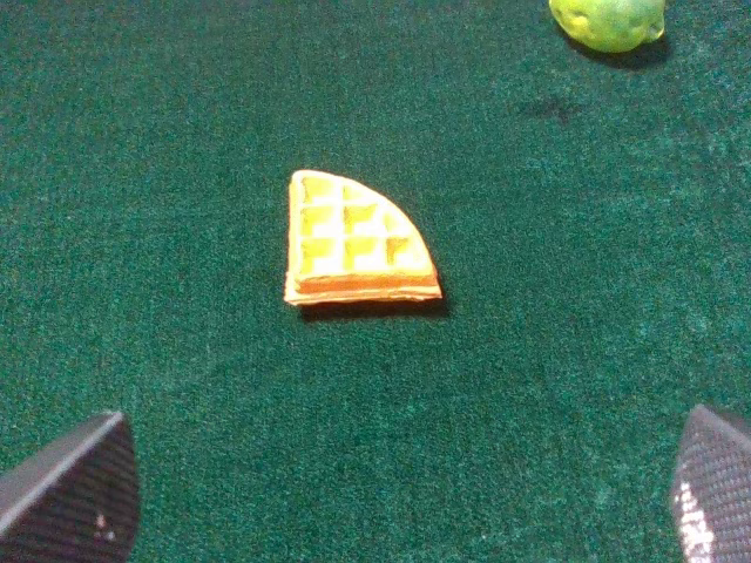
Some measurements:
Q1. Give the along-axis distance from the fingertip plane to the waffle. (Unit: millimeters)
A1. Something like 272 mm.

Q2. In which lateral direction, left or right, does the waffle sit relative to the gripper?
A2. Pretty sure it's left.

